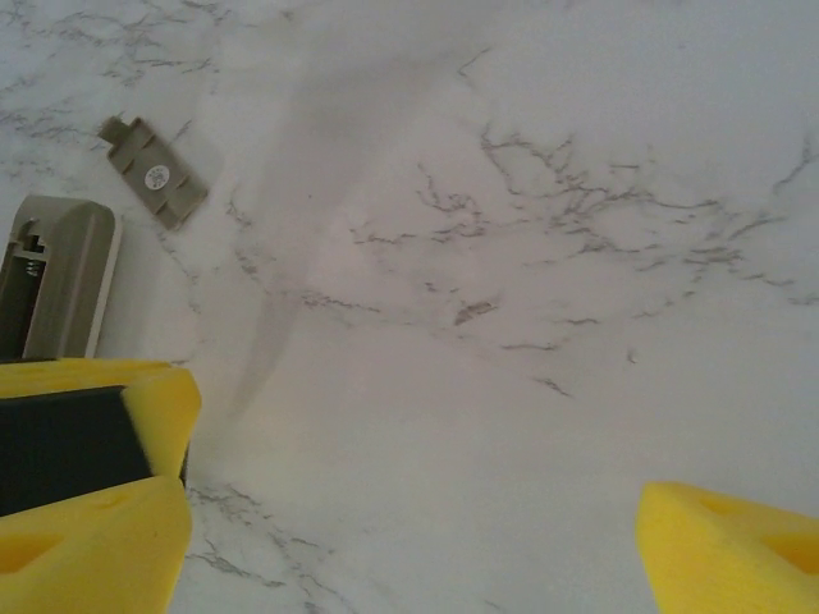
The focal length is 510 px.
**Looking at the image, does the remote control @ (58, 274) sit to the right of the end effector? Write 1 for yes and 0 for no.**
0

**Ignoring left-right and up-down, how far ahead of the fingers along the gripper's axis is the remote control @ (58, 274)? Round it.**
0.11 m.

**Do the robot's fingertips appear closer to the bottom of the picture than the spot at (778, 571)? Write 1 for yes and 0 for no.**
0.

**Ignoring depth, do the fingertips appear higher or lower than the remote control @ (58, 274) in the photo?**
Lower.

